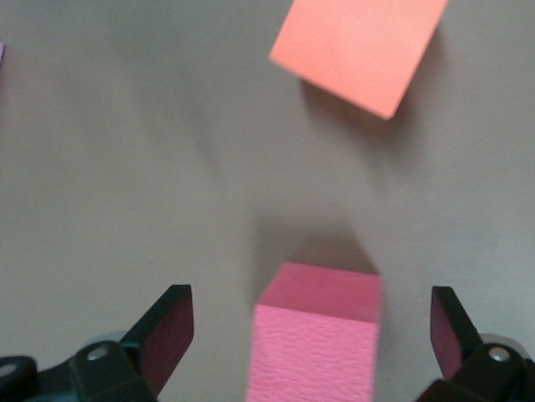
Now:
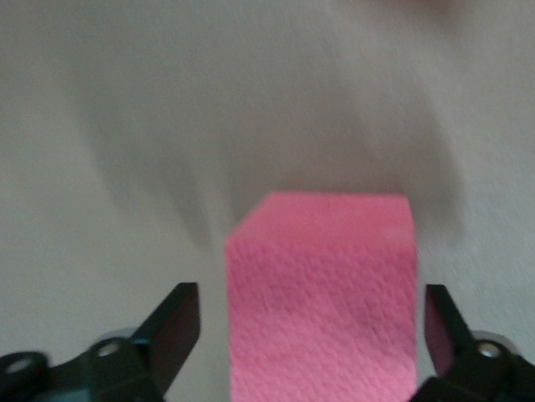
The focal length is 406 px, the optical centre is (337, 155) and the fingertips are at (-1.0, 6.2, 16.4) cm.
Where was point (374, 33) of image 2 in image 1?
[347, 157]
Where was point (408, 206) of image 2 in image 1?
[379, 285]
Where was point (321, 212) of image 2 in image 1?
[319, 286]
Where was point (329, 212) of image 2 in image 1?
[324, 286]
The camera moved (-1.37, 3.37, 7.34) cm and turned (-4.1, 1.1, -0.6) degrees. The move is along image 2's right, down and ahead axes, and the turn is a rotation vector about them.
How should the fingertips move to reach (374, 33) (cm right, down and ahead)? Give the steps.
Match in image 1: (347, 157)
Lens distortion: small
Corrected for the turn = (347, 157) rotated by (4.1, -1.1, 0.6) degrees = (339, 128)
Shift in y = 128 - 33 = 95 px
Pixels from centre = 128 - 155 = -27 px
Depth = (focal length × move down - pixels from centre × move ahead) / shift = (406 × 3.37 - (-27) × 7.34) / 95 = (1368.22 - (-198.18)) / 95 = 1566.4 / 95 = 16.5 cm
Right of the camera = (x - centre x) × depth / focal length = (374 - 337) × 16.5 / 406 = 1.5 cm
Down from the camera = (y - centre y) × depth / focal length = (33 - 155) × 16.5 / 406 = -5.0 cm
Offset = (right, down, depth) - fingertips = (1.5, -5.0, 16.5) - (-1.0, 6.2, 16.4) = (2.5, -11.2, 0.1) cm
Would the fingertips close on that exact spot? no
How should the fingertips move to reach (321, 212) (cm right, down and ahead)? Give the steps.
Match in image 1: (319, 286)
Lens distortion: small
Corrected for the turn = (319, 286) rotated by (4.1, -1.1, 0.6) degrees = (310, 254)
Shift in y = 254 - 212 = 42 px
Pixels from centre = 254 - 155 = 99 px
Depth = (focal length × move down - pixels from centre × move ahead) / shift = (406 × 3.37 - 99 × 7.34) / 42 = (1368.22 - 726.66) / 42 = 641.56 / 42 = 15.3 cm
Right of the camera = (x - centre x) × depth / focal length = (321 - 337) × 15.3 / 406 = -0.6 cm
Down from the camera = (y - centre y) × depth / focal length = (212 - 155) × 15.3 / 406 = 2.1 cm
Offset = (right, down, depth) - fingertips = (-0.6, 2.1, 15.3) - (-1.0, 6.2, 16.4) = (0.4, -4.1, -1.1) cm
Would the fingertips close on that exact spot? no
